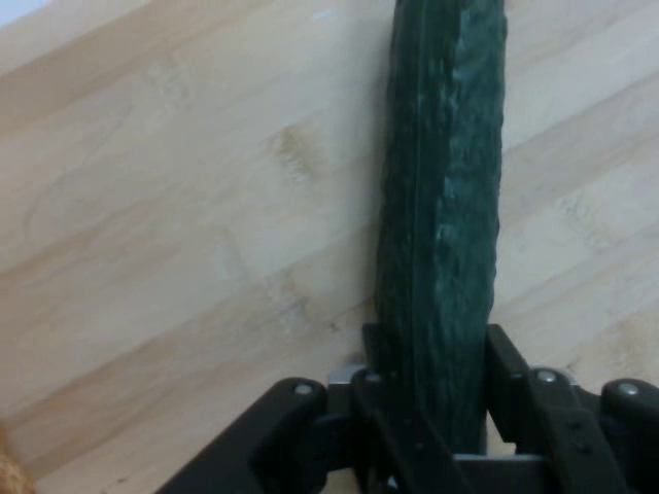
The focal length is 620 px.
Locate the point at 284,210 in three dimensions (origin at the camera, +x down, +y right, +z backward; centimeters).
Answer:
(-1.3, -1.7, -22.9)

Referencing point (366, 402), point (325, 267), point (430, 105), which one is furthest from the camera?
point (325, 267)

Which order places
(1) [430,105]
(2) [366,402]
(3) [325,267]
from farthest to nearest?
(3) [325,267], (1) [430,105], (2) [366,402]

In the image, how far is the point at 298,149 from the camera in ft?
0.765

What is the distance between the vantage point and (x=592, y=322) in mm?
219

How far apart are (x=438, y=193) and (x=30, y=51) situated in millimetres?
167

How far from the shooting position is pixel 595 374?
21.5cm

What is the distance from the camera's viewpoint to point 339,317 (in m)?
0.222

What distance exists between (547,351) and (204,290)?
123mm

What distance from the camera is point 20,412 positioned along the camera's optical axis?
21.8 centimetres

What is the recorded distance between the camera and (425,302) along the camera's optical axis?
0.186 m

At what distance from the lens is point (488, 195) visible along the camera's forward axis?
19.9 cm

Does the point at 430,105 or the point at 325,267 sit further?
the point at 325,267

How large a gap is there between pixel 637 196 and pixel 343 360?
122 millimetres

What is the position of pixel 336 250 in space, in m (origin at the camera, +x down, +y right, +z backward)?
(0.002, 0.002, -0.226)

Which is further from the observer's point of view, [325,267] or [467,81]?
[325,267]

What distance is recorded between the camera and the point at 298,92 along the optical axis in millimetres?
237

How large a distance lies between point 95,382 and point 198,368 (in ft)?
0.118

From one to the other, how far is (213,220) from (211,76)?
2.22 inches

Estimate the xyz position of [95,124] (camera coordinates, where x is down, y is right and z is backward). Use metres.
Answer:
(-0.046, -0.088, -0.236)

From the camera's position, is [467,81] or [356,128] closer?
[467,81]

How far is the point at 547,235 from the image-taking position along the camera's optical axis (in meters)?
0.225

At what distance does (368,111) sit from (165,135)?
0.077 metres
